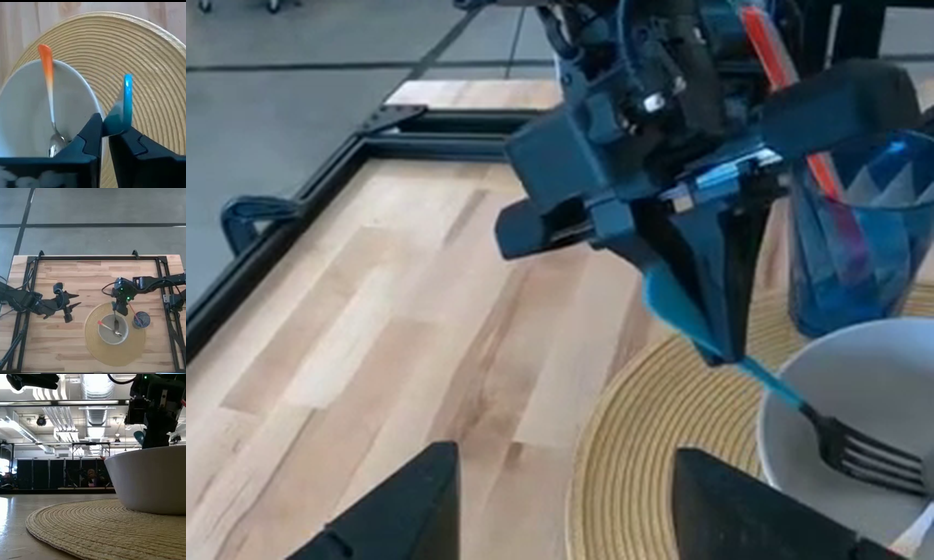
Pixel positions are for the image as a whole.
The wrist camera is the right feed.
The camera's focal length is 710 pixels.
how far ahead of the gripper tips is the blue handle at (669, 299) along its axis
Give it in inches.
About 8.5 in.
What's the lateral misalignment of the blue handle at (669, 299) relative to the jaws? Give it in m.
0.063 m to the right.
